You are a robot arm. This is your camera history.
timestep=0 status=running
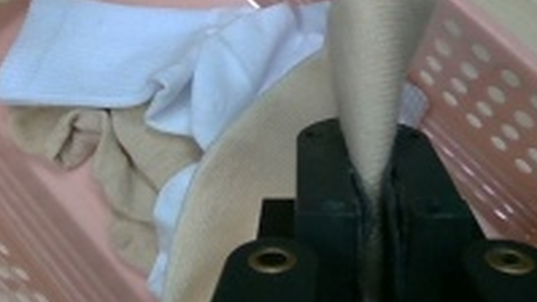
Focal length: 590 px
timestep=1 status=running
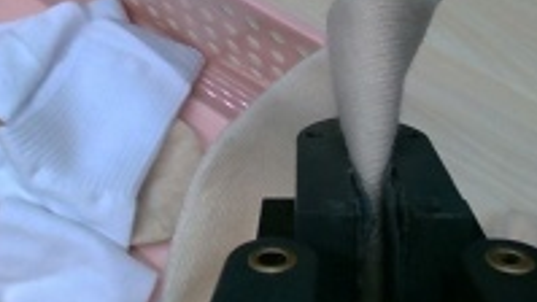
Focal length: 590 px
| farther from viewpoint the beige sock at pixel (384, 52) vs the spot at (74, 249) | The spot at (74, 249). |
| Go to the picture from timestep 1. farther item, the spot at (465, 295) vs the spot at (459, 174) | The spot at (459, 174). |
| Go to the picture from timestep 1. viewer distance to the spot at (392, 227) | 8 cm. |
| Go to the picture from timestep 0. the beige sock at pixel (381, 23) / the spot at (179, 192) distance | 17 cm. |
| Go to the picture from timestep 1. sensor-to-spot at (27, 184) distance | 30 cm. |
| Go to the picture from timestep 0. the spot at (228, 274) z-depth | 7 cm. |
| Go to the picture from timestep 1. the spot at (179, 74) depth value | 34 cm. |
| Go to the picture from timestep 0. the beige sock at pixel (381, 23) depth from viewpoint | 10 cm. |
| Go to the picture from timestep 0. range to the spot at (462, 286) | 7 cm. |
